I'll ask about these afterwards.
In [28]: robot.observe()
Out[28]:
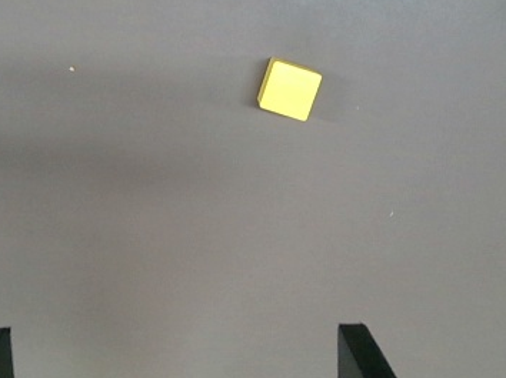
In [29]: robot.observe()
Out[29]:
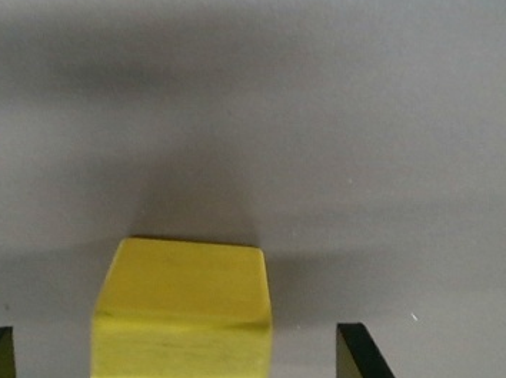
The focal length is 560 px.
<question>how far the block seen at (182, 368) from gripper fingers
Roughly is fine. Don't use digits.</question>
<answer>Twelve millimetres</answer>
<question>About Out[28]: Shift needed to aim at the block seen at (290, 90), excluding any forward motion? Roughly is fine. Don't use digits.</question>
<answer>Right ninety-two millimetres / up fifty-nine millimetres</answer>
